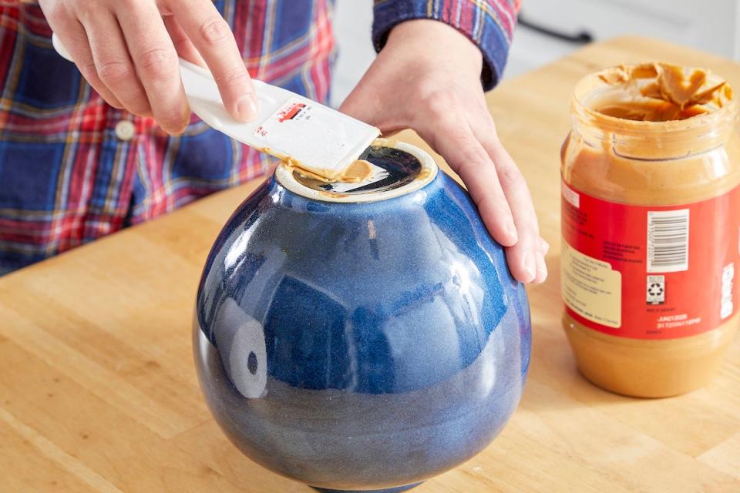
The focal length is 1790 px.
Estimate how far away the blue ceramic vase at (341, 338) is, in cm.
84.2
